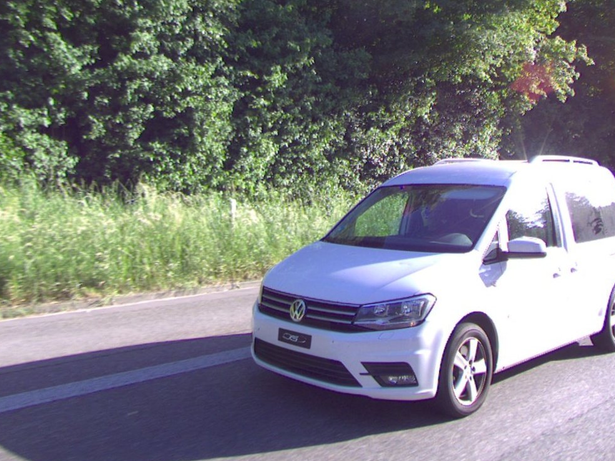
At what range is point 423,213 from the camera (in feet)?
21.7

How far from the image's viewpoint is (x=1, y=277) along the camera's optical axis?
7291 millimetres

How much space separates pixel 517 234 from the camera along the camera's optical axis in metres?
4.86

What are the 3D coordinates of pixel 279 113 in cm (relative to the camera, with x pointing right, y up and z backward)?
(-68, 268, -1455)

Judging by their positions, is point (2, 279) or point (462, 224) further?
point (2, 279)

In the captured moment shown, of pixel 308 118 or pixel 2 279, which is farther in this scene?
pixel 308 118

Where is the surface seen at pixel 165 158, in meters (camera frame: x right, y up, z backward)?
(-3.01, 1.45, -12.81)

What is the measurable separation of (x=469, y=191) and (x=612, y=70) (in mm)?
27334

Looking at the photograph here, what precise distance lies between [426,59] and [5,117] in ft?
44.7

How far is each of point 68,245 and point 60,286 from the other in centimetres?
115

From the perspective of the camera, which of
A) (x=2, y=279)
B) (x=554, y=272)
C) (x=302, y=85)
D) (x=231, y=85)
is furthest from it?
(x=302, y=85)

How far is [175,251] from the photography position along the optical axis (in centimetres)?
902

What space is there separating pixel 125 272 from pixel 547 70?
19.9 meters

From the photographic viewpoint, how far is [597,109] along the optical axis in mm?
27503

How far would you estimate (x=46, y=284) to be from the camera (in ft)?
24.8

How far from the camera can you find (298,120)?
15485 mm

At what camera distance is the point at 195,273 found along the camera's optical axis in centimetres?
914

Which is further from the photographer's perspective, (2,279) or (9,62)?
(9,62)

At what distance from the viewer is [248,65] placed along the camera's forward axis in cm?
1521

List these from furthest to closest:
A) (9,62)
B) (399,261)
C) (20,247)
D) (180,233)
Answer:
(9,62)
(180,233)
(20,247)
(399,261)

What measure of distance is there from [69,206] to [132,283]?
3.21 meters

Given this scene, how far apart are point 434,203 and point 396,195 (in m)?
0.59

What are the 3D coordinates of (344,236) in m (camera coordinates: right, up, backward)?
(0.34, -0.04, -5.74)
